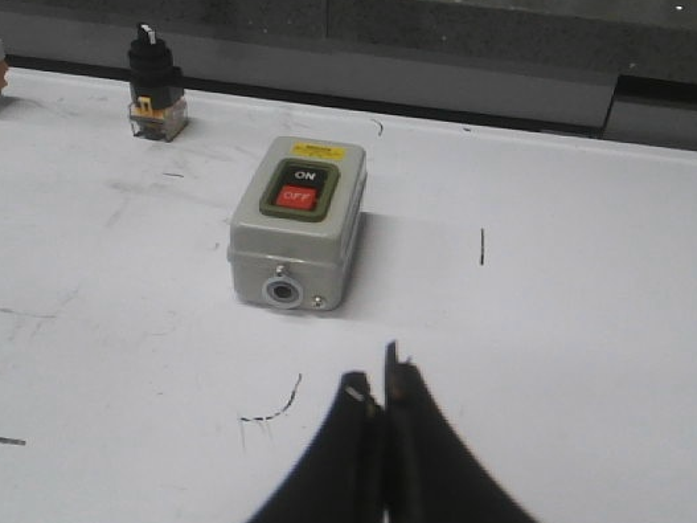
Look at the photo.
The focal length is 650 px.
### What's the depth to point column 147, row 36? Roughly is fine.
43 cm

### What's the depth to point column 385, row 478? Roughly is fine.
9 cm

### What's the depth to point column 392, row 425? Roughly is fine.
9 cm

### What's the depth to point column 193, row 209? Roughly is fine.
41 cm

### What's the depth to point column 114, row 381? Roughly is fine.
30 cm

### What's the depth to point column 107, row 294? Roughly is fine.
34 cm

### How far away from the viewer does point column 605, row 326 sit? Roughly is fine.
34 cm

